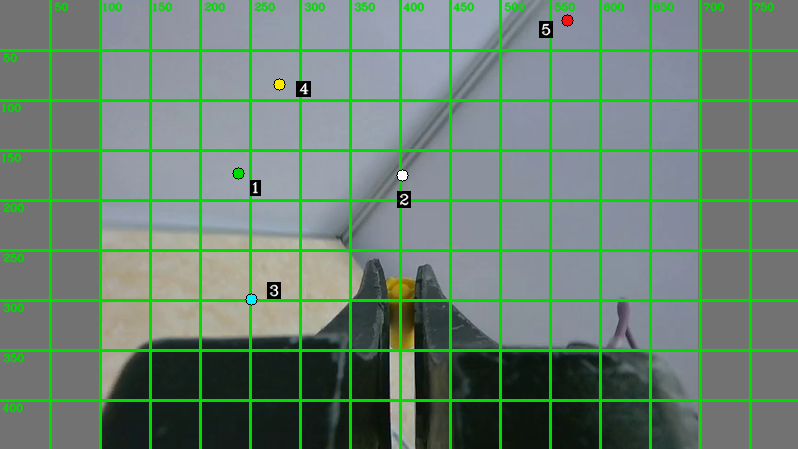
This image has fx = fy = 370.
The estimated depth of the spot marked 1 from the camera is 0.611 meters.
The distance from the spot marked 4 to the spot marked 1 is 0.171 meters.
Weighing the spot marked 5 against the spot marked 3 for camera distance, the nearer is the spot marked 3.
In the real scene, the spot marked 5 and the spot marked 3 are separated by 0.798 meters, point to point.
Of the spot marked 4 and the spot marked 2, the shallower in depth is the spot marked 4.
